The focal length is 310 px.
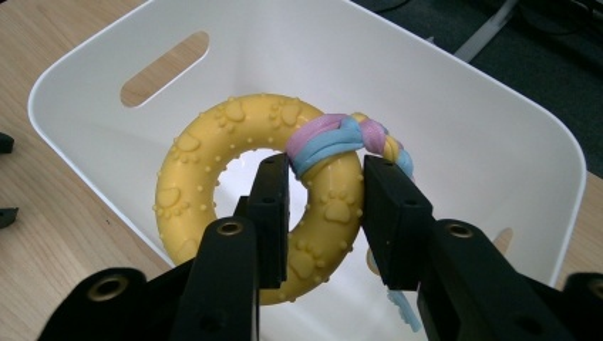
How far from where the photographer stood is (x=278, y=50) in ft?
0.888

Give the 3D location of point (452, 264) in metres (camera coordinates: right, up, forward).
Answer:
(0.030, -0.018, 0.060)

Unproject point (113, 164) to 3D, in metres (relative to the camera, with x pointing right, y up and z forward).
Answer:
(-0.136, 0.005, 0.222)

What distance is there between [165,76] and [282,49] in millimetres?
168

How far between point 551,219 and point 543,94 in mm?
1404

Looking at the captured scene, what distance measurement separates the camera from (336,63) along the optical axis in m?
0.241

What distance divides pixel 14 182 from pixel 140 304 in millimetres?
336

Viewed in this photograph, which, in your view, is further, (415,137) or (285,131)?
(415,137)

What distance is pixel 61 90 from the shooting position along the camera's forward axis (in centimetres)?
17.1

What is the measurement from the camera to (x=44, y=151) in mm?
305

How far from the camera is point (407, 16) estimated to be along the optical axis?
1369mm

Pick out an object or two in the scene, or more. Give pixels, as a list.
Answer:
- yellow ring [242, 192]

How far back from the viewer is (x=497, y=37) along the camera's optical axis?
1.338 metres

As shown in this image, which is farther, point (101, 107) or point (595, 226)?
point (595, 226)

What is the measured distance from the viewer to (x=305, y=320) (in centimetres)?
25.3

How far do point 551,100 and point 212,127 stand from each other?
153.0 cm

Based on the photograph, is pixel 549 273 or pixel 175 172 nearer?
pixel 175 172

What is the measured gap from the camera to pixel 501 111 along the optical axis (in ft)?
0.599
